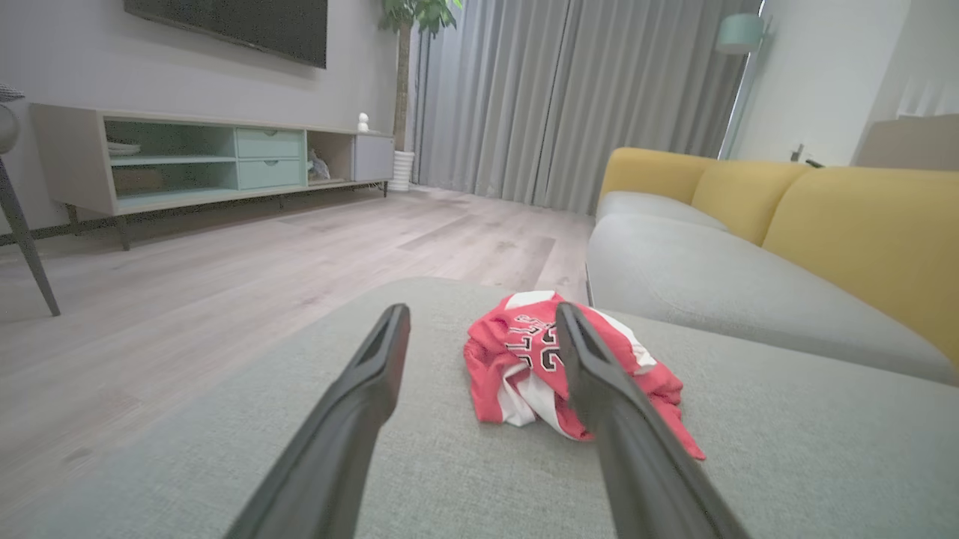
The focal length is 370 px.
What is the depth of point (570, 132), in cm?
346.5
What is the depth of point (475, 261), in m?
1.800
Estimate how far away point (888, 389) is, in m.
0.370
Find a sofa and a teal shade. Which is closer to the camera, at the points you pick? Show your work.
Sofa: pixel (711, 278), depth ≈ 76.1 cm
Teal shade: pixel (737, 34), depth ≈ 250.4 cm
Depths: 76.1 < 250.4
Closer to the camera: sofa
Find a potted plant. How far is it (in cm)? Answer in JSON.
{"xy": [402, 90], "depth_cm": 311.0}
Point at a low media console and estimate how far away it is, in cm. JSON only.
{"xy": [186, 160], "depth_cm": 150.6}
